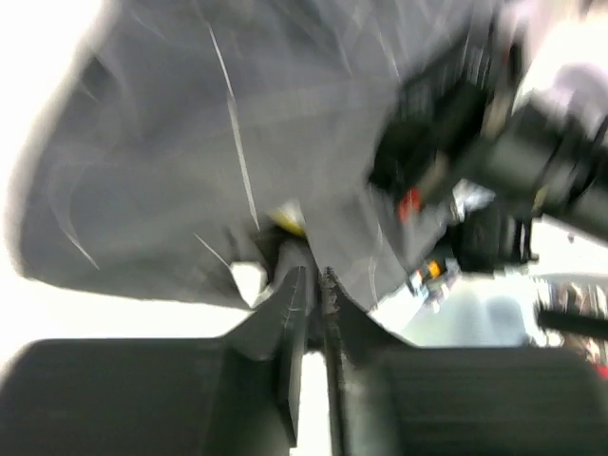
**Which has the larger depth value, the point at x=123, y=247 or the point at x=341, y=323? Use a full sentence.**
Of the point at x=123, y=247 and the point at x=341, y=323, the more distant from the viewpoint is the point at x=123, y=247.

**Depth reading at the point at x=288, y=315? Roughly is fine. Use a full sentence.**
From the viewpoint of this photo, the point at x=288, y=315 is 94 mm away.

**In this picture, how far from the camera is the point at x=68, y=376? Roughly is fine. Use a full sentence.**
The image puts the point at x=68, y=376 at a depth of 33 mm.

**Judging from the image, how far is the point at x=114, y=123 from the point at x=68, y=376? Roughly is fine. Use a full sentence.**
From the point at x=114, y=123 to the point at x=68, y=376 it is 268 mm.

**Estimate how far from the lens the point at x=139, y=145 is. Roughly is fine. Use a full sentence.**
The range from the camera to the point at x=139, y=145 is 264 mm.

